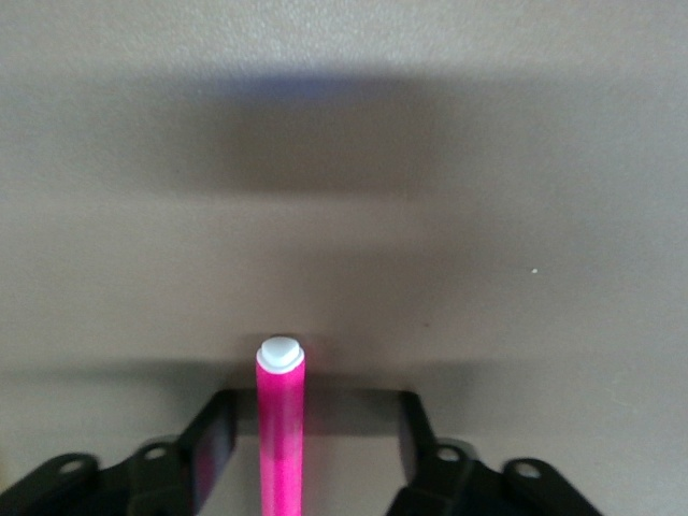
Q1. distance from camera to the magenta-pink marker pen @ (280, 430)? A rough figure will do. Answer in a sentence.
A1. I'd say 6 inches.

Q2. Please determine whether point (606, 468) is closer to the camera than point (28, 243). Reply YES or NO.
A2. NO

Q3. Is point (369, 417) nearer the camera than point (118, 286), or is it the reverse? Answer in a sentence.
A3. Point (118, 286) sits closer.

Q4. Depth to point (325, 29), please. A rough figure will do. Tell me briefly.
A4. 4 inches, roughly.

